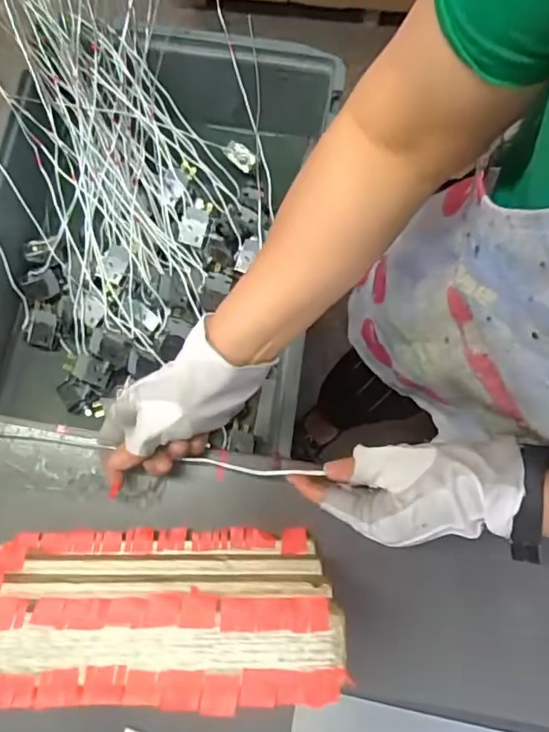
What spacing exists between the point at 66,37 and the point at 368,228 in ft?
1.56

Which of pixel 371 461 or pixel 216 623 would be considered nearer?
pixel 216 623

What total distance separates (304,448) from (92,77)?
788 mm

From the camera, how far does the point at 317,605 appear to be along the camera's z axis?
1.027ft

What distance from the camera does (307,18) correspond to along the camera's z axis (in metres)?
1.43

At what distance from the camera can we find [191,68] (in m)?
0.68

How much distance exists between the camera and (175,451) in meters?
0.38

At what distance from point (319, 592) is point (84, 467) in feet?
0.73

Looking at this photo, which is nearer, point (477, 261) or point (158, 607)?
point (158, 607)

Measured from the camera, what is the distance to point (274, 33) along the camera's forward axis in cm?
147.8

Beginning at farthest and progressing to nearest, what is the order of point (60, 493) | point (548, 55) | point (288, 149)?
point (288, 149), point (60, 493), point (548, 55)

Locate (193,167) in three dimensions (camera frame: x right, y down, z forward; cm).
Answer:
(-10.3, -24.9, 66.4)

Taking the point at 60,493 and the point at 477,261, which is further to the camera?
the point at 60,493

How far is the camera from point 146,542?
41.2 centimetres

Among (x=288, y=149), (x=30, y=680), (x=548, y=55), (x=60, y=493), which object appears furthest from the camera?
(x=288, y=149)

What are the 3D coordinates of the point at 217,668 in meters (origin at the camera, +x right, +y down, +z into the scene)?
(-0.032, 0.169, 0.299)

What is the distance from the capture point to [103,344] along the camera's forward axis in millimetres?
614

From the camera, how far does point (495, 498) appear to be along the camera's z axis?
33.9cm

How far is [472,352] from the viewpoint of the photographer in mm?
429

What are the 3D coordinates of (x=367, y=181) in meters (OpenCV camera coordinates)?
(0.057, -0.113, 0.333)

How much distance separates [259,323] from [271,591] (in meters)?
0.17

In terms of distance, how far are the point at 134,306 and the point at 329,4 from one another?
113.6cm

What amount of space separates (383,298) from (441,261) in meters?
0.10
